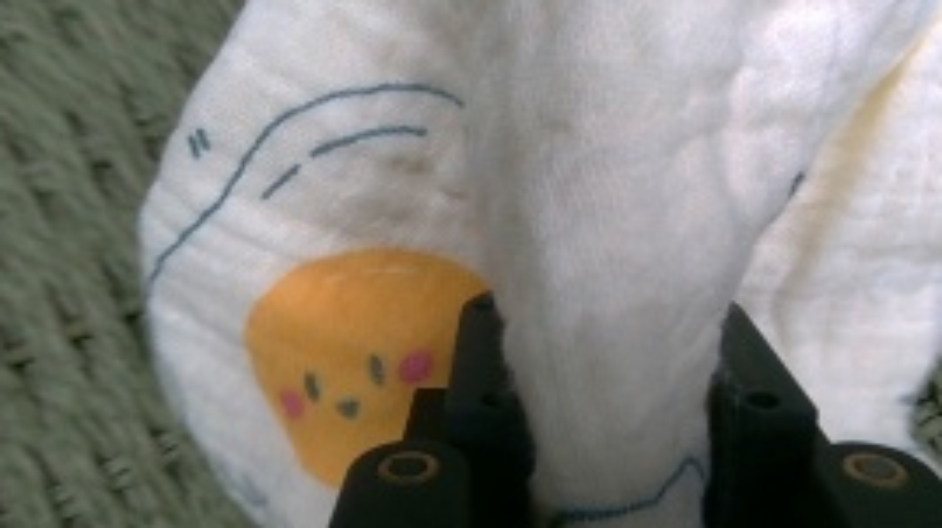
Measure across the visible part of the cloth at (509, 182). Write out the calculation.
Physical size ≈ 10.5 cm
Edge pixels: (231, 36), (913, 394)
Size in pixels = √((913 - 231)² + (394 - 36)²) = 770 px
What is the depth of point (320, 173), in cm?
9.8
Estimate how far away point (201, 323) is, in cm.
10.7
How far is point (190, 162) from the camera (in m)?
0.10
